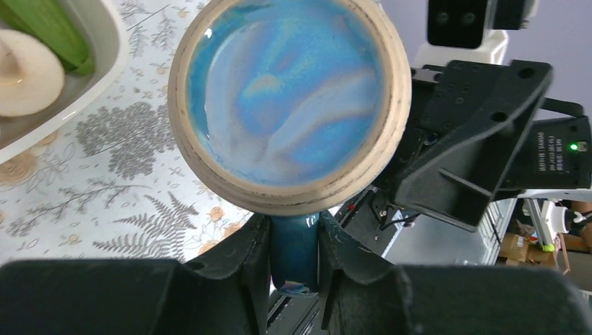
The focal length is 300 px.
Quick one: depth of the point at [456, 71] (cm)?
19.9
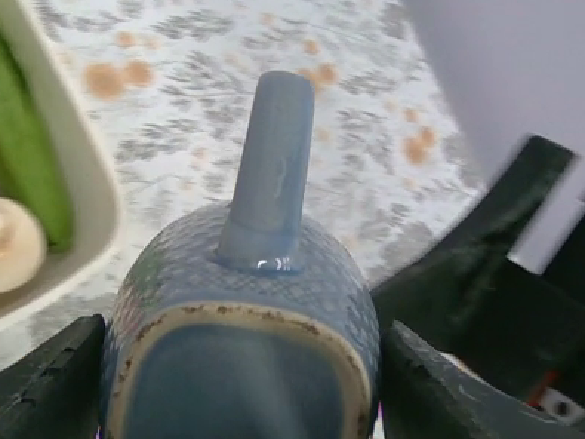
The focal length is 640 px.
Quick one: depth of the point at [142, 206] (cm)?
60.6
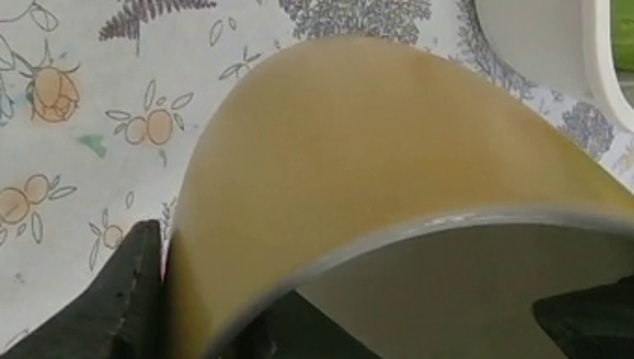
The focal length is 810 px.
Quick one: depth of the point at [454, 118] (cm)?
11.7
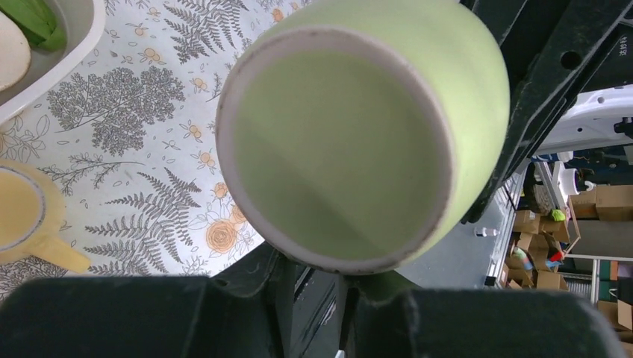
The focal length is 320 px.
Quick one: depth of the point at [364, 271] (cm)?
8.4
